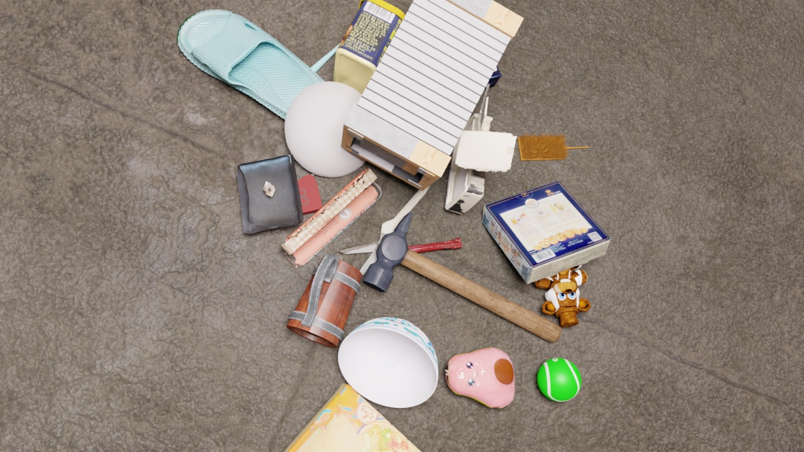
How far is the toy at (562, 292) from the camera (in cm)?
91.6
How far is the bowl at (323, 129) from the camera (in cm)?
89.2
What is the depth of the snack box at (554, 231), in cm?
91.1
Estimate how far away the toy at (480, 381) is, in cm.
86.4
